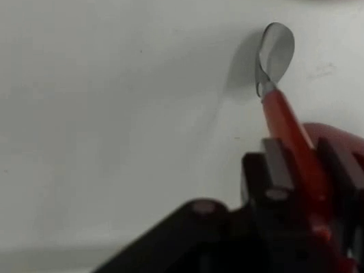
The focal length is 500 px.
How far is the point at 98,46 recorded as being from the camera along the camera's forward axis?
0.258 meters

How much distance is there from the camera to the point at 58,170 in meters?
0.267

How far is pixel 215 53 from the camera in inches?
11.19

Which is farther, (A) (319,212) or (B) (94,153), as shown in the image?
(B) (94,153)

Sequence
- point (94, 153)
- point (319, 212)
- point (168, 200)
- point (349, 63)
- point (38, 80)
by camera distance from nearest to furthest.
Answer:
1. point (319, 212)
2. point (38, 80)
3. point (94, 153)
4. point (168, 200)
5. point (349, 63)

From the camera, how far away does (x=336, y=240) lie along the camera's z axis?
0.143m

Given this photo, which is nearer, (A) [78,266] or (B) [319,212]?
(B) [319,212]

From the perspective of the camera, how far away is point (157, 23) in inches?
10.49

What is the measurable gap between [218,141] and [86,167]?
8.0 centimetres

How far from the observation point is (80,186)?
274 mm

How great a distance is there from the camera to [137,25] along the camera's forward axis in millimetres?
263

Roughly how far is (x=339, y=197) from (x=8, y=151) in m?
0.173

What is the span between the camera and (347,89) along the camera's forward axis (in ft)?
1.082

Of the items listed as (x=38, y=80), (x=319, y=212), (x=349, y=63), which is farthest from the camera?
(x=349, y=63)

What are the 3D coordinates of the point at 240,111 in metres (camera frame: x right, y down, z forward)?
(0.036, -0.015, 0.301)

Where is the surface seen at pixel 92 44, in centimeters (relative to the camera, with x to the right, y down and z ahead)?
(-4.5, -4.7, 25.7)

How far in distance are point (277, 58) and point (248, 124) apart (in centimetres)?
4.5

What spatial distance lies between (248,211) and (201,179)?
0.567 ft

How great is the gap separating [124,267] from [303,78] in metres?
0.238

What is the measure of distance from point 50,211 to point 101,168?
3.4 cm

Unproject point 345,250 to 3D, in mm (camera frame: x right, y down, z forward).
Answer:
(46, 32, 140)

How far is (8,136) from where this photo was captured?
0.253m

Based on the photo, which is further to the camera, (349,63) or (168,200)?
(349,63)
